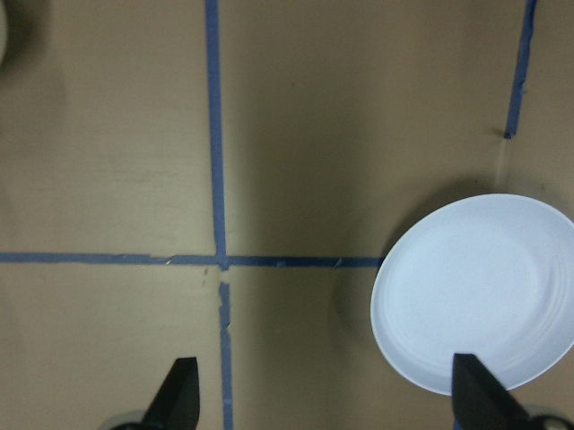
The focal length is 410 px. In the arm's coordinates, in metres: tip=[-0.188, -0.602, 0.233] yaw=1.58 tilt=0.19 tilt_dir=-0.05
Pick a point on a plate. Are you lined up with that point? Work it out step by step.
Plate: at (477, 281)
Where the gripper would land: (305, 201)
Offset right in the picture ~ 0.170 m
Offset up in the picture ~ -0.084 m
Picture right, in the arm's axes = (cos(yaw), sin(yaw)) = (cos(1.58), sin(1.58)) = (-0.009, 1.000)
Picture up, in the arm's axes = (-sin(yaw), cos(yaw)) = (-1.000, -0.009)
Move = offset right * picture right + offset up * picture up = 0.170 * (-0.009, 1.000) + (-0.084) * (-1.000, -0.009) = (0.082, 0.171) m
Target = tip + move = (-0.188, -0.602) + (0.082, 0.171) = (-0.106, -0.431) m
Length of the move = sqrt(0.082**2 + 0.171**2) = 0.190 m
Lined up (within 0.02 m)? 0.190 >= 0.02, so no
